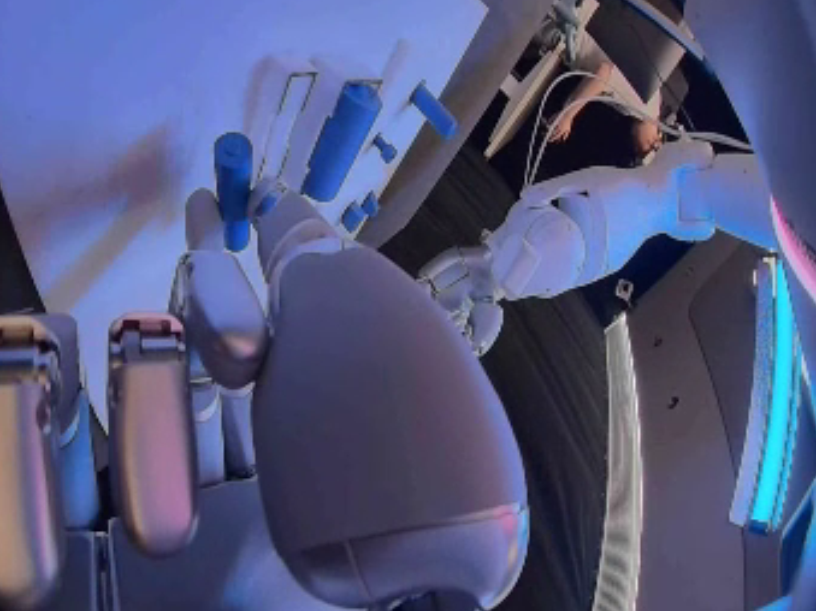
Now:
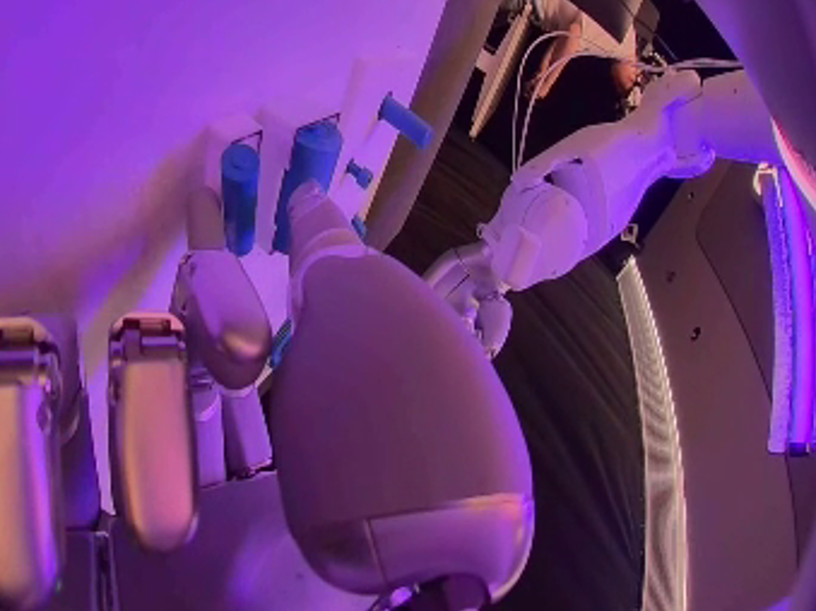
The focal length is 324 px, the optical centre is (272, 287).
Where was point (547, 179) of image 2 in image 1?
[554, 203]
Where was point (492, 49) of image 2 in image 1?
[519, 76]
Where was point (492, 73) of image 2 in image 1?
[515, 100]
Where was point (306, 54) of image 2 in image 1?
[360, 20]
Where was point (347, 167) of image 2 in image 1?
[375, 139]
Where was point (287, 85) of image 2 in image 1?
[339, 42]
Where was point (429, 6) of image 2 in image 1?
[470, 12]
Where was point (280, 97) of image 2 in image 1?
[331, 51]
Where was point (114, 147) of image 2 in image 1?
[190, 45]
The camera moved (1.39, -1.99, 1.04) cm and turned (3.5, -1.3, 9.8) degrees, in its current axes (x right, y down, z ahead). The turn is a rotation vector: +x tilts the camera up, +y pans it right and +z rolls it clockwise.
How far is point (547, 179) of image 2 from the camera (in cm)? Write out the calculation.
Same point in image 1: (554, 203)
Lens distortion: too large to triangulate
Estimated depth ≈ 28.3 cm
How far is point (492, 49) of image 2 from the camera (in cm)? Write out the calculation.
Same point in image 1: (519, 76)
Lens distortion: too large to triangulate
Estimated depth ≈ 119.0 cm
